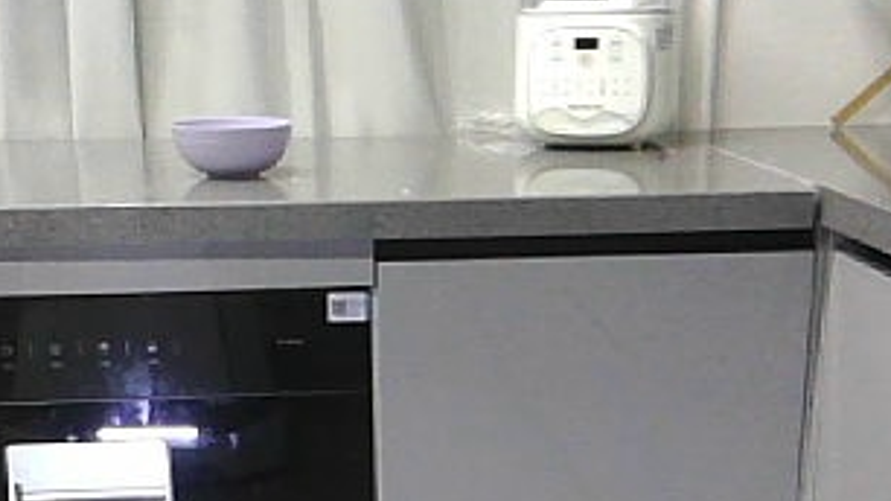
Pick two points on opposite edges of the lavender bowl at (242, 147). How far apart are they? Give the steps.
True size: about 11.1 cm
Edges: (179, 147), (283, 147)
Size in pixels = 283 - 179 = 104 px
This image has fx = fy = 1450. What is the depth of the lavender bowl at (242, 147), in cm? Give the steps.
Depth = focal length * true size / size in pixels = 1450 * 11.1 / 104 = 154.8 cm
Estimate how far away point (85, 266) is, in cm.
142.2
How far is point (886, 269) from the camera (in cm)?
135.2
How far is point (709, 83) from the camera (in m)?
2.037
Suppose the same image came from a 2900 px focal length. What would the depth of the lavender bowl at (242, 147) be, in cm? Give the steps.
Depth = focal length * true size / size in pixels = 2900 * 11.1 / 104 = 309.5 cm
